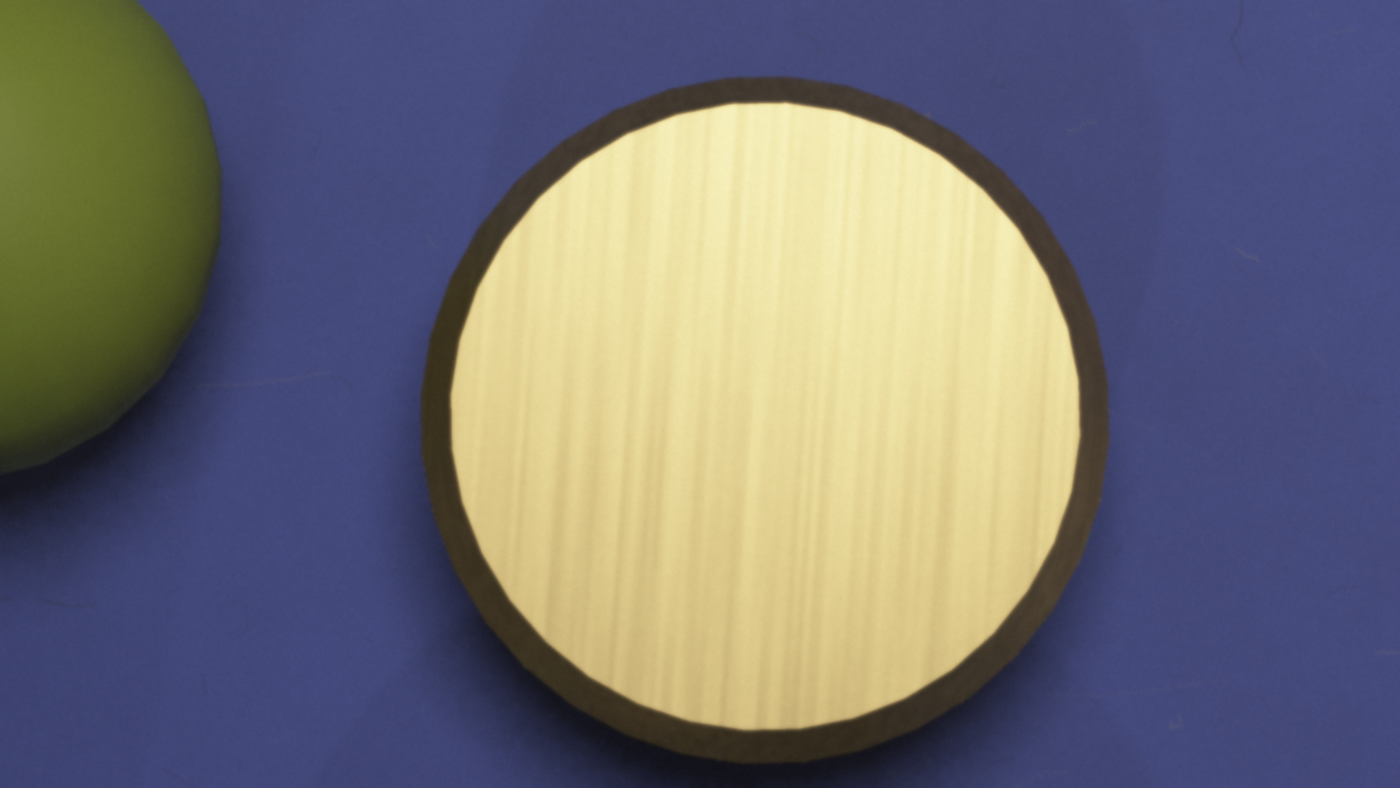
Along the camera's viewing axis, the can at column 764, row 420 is six hundred three millimetres out.
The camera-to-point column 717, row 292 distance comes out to six hundred four millimetres.
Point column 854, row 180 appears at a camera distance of six hundred five millimetres.
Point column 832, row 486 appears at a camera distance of six hundred two millimetres.
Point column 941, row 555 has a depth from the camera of six hundred one millimetres.
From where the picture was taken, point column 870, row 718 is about six hundred millimetres away.
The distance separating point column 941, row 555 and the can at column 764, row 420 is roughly twenty-seven millimetres.
